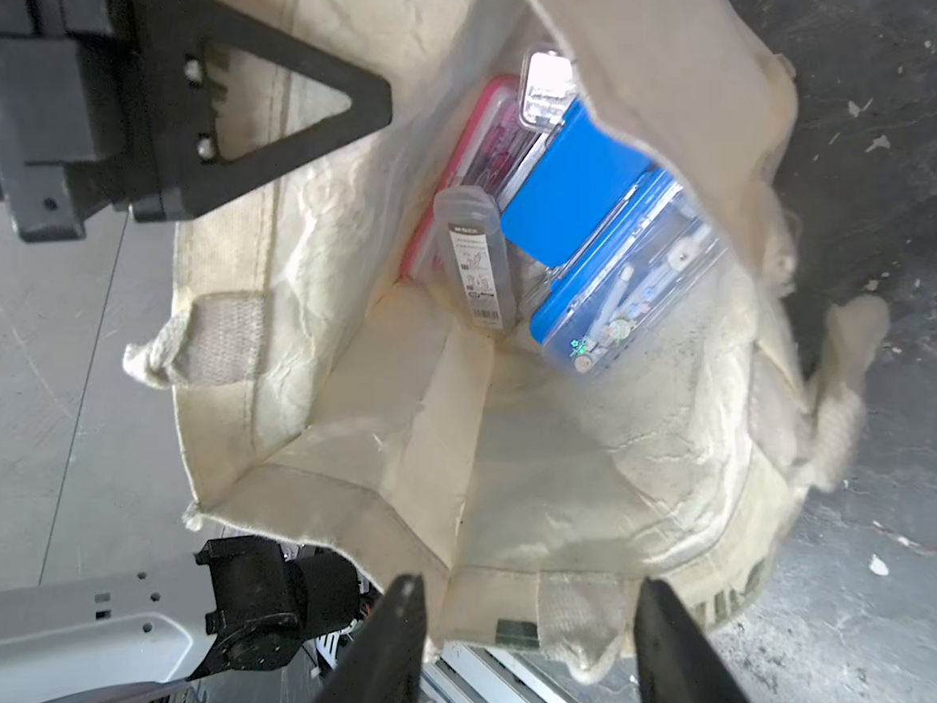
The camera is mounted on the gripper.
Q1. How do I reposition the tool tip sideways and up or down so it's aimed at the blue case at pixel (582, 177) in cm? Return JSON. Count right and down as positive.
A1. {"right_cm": 2.3, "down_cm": -0.4}

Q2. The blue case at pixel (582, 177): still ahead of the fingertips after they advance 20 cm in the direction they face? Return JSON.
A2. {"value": true}

